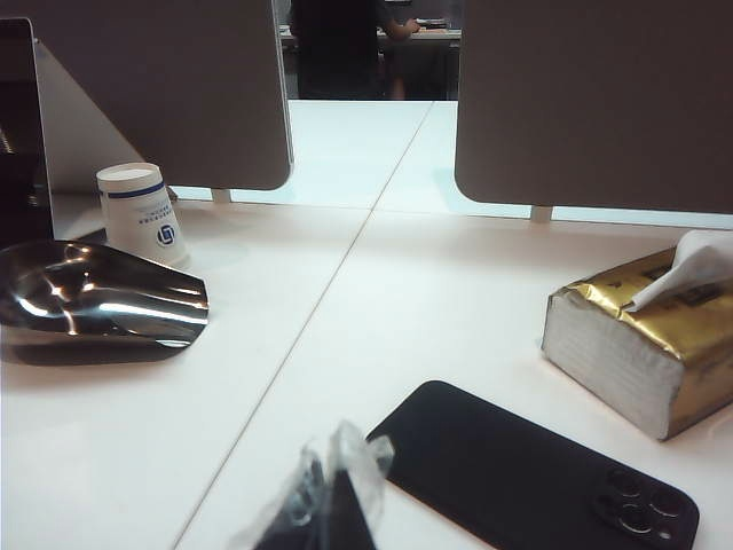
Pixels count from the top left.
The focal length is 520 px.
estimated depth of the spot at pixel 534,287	47 cm
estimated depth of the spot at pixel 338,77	284 cm
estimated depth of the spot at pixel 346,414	33 cm
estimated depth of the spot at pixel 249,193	71 cm
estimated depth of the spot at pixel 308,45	276 cm
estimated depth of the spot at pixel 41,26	56 cm
